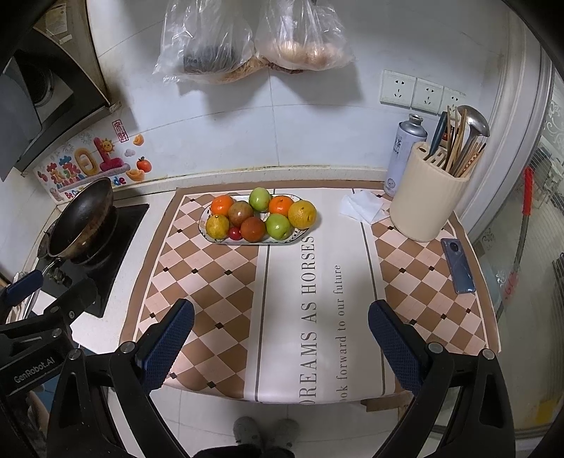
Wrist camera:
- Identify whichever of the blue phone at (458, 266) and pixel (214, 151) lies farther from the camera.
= pixel (214, 151)
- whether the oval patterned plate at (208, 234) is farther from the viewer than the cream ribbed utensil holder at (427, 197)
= Yes.
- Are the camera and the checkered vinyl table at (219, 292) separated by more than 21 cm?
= Yes.
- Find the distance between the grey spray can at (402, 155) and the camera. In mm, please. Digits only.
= 458
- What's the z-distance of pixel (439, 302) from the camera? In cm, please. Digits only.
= 37.1
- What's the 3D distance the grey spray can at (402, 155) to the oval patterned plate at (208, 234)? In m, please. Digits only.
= 0.521
